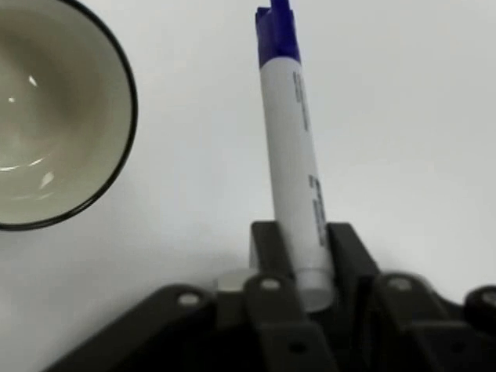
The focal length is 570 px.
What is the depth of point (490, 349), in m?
0.099
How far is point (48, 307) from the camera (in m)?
0.339
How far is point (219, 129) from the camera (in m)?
0.366
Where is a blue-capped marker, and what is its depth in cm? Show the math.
Location: (290, 145)
Edges: (268, 155), (314, 149)
Apparent size = sqrt((314 - 268)^2 + (155 - 149)^2) = 46 px
Real size ≈ 1.4 cm
Distance = focal length * real size / apparent size = 570 * 1.4 / 46 = 17.3 cm
